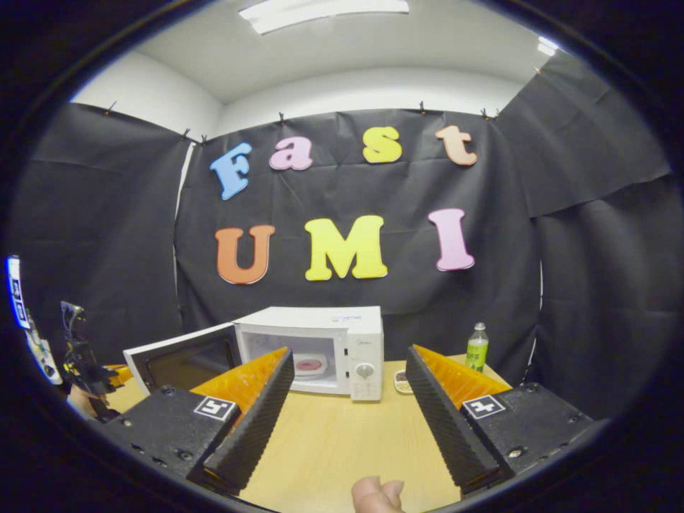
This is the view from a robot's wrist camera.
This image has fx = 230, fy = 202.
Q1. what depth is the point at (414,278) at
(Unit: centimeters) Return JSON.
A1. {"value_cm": 87.0}

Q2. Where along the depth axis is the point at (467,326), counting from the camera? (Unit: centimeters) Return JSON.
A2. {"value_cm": 80.1}

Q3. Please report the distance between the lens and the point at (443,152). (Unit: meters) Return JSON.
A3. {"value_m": 0.910}

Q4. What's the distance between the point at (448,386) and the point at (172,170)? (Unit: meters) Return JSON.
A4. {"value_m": 1.502}

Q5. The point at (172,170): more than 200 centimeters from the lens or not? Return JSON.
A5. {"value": false}

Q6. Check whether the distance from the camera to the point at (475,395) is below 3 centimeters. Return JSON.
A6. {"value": false}

